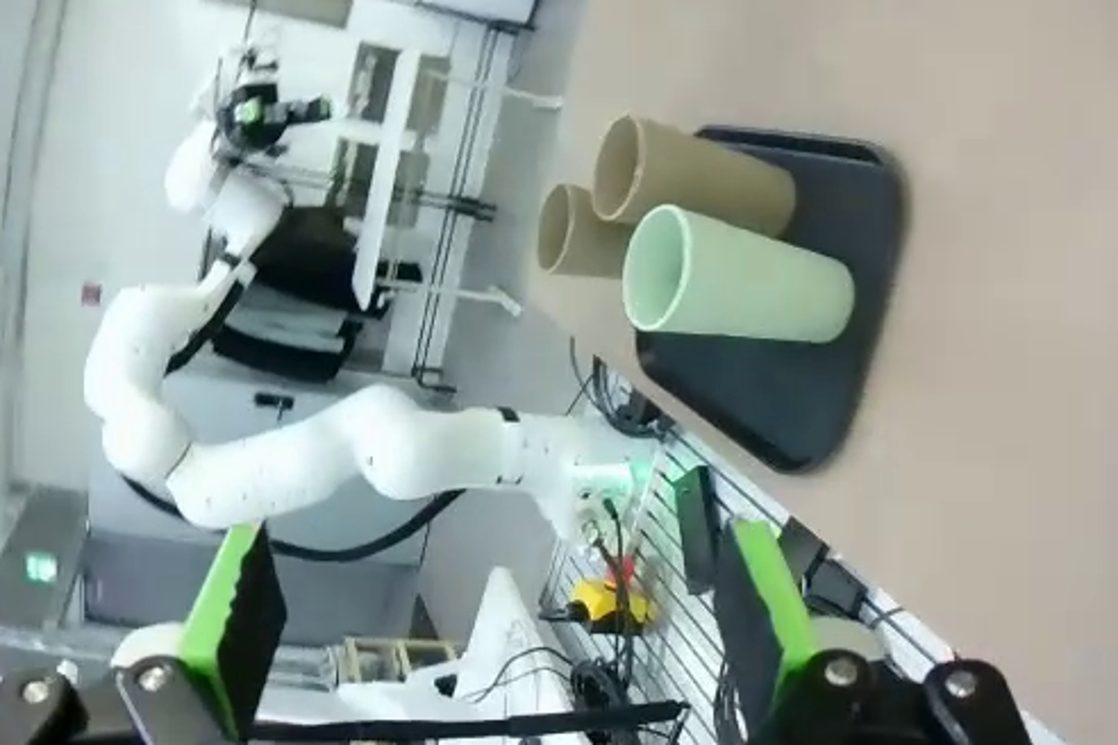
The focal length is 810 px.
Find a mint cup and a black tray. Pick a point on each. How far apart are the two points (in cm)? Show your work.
Mint cup: pixel (712, 278), depth ≈ 51.5 cm
Black tray: pixel (782, 398), depth ≈ 62.8 cm
Offset in the image plane ≈ 14.0 cm
Depth offset = 62.8 − 51.5 = 11.3 cm
Straight-line distance = √(offset in the image plane² + depth offset²) = √(14.0² + 11.3²) = 18.0 cm
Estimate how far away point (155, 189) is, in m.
4.233
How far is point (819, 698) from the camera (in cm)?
8.3
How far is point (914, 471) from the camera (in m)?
0.476
